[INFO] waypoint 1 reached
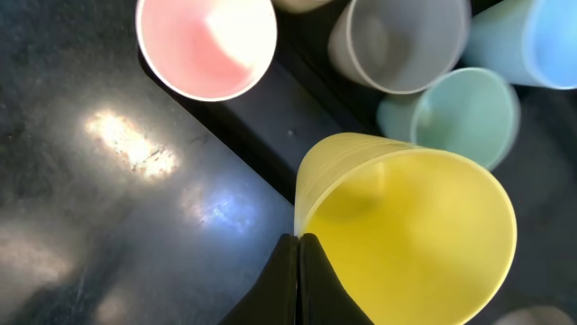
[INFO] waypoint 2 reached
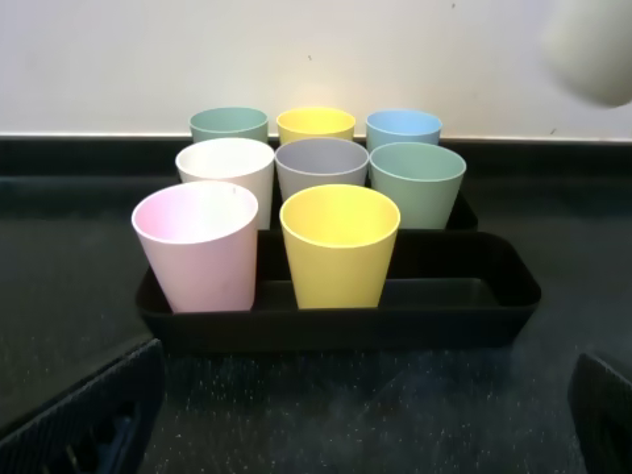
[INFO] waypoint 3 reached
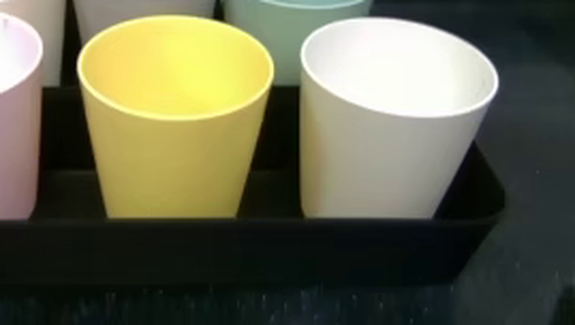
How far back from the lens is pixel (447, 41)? It's roughly 30.9 cm from the lens.
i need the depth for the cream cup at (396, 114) That's 26.5 cm.
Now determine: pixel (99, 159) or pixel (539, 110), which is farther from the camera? That would be pixel (539, 110).
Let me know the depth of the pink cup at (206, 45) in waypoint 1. It's about 23.2 cm away.
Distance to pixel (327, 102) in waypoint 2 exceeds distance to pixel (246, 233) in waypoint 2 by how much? Depth difference is 25.2 cm.
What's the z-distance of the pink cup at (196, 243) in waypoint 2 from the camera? Estimated at 24.8 cm.
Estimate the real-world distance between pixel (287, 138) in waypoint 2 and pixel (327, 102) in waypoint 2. Straight line: 13.1 cm.
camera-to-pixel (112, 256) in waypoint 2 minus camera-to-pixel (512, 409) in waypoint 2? By about 15.0 cm.
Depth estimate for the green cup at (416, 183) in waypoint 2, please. Close to 32.9 cm.
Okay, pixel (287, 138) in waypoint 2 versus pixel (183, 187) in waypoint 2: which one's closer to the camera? It looks like pixel (183, 187) in waypoint 2 is nearer.
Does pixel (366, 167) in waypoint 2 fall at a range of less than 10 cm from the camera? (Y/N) N.
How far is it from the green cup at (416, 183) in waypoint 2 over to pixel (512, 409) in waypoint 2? 17.2 cm
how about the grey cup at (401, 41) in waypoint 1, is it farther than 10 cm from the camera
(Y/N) Y.
